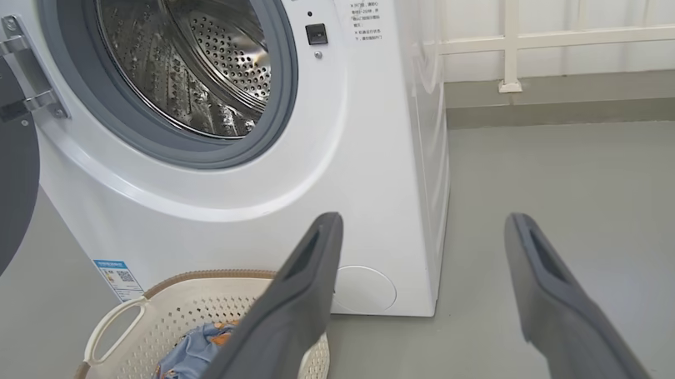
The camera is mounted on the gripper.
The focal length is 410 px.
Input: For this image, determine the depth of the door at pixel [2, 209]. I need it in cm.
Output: around 56.6 cm
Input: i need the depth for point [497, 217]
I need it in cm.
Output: around 84.4 cm
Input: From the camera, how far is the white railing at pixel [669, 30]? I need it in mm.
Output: around 980 mm
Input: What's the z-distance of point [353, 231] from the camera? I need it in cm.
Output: around 58.0 cm
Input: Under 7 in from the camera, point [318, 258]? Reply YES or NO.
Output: YES
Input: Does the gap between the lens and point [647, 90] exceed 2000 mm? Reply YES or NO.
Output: NO
